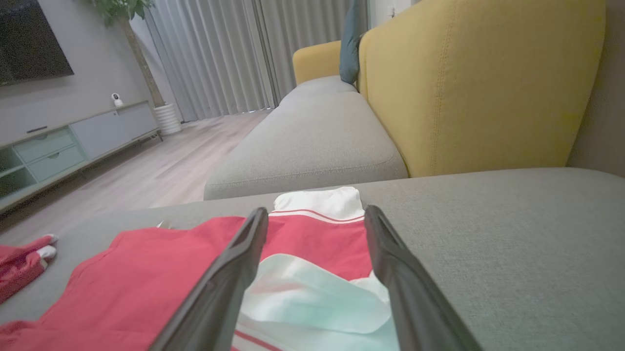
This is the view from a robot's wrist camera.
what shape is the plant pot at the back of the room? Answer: round, roughly cylindrical
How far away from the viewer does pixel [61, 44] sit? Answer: 214.2 cm
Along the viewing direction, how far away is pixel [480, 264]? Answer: 23.2 cm
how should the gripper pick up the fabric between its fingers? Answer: pinch a fold gently, lift slowly
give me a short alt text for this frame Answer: Gripper over red and white cloth on a grey sofa
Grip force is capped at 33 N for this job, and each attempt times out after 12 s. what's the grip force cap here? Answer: 33 N
